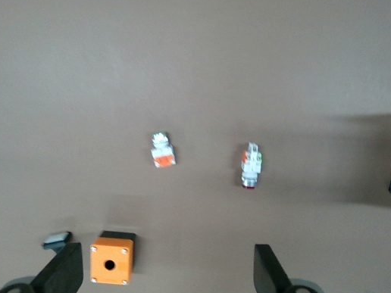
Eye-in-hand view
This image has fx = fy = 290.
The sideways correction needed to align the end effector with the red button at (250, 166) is 127 mm right.
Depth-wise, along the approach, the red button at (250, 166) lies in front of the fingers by 373 mm.
